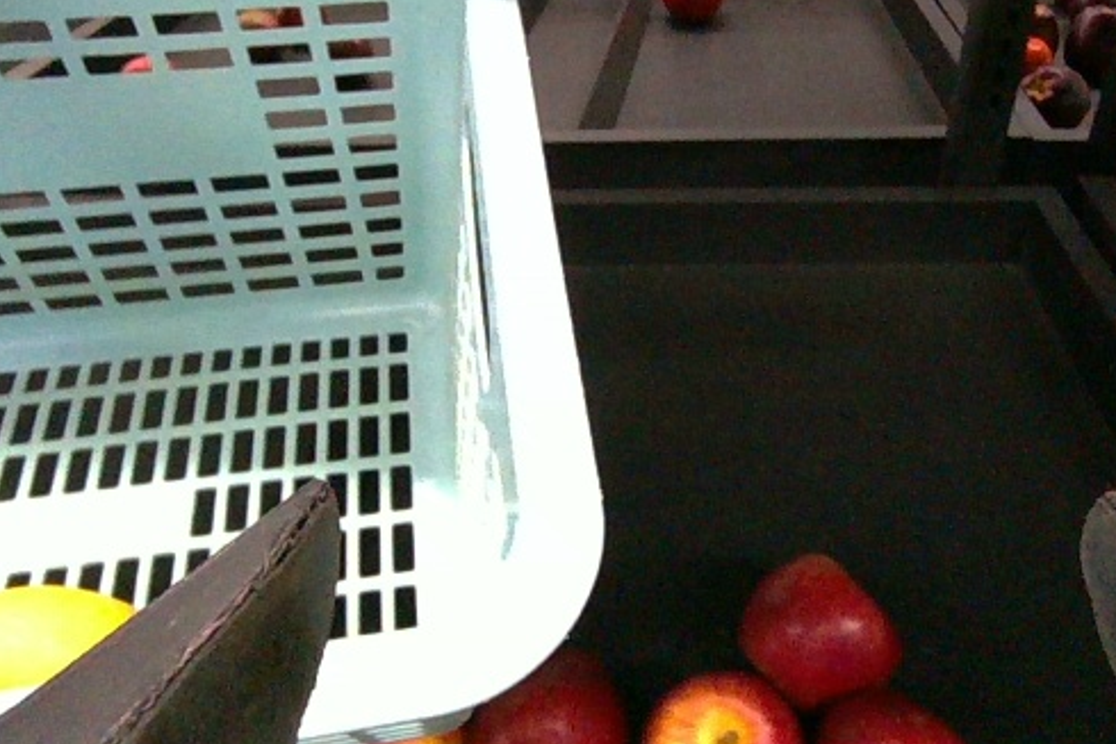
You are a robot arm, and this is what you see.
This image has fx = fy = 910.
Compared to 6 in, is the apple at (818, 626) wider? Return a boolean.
false
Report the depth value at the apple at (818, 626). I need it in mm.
441
